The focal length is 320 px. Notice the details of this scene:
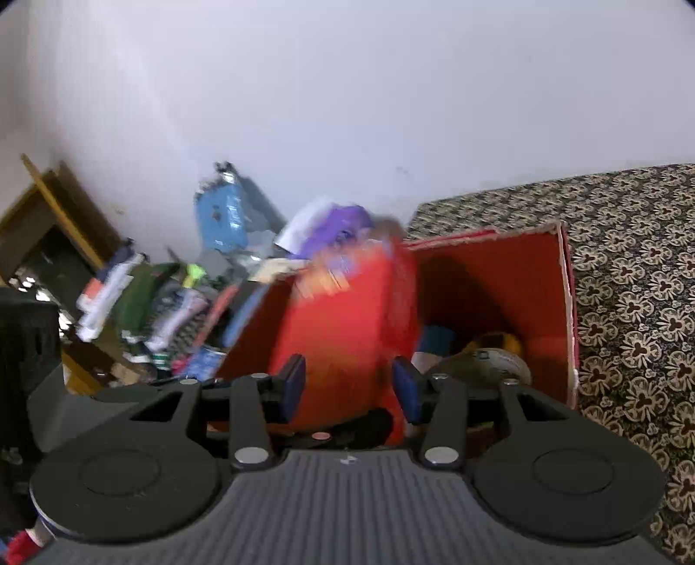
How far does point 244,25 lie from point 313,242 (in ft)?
1.527

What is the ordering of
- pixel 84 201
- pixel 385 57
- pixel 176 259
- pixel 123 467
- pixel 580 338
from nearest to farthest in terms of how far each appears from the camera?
pixel 123 467 < pixel 580 338 < pixel 385 57 < pixel 176 259 < pixel 84 201

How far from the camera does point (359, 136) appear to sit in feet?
1.843

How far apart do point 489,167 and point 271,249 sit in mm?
568

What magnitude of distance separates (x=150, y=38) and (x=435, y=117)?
2.452 feet

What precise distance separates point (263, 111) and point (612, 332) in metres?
0.703

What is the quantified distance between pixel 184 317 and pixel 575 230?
0.790 meters

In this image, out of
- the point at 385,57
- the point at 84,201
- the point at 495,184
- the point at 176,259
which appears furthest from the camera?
the point at 84,201

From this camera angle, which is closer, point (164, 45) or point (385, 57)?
point (385, 57)

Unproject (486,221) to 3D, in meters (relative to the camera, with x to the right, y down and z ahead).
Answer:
(0.206, -0.093, 0.453)

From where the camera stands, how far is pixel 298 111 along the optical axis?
572mm

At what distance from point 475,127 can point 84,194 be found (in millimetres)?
2206

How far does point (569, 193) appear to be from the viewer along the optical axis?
15.19 inches

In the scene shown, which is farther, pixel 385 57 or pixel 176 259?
pixel 176 259

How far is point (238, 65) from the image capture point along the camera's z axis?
1.739 ft

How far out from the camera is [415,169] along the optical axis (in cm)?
56.4

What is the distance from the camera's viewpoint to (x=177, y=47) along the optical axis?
535mm

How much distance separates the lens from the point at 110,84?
700 mm

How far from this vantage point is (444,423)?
68 millimetres

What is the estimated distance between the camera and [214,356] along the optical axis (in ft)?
2.076

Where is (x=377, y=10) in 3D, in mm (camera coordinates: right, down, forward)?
(41, -418, 363)

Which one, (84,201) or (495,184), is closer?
(495,184)

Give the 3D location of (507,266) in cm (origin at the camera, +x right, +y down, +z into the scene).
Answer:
(12.4, -1.3, 23.5)
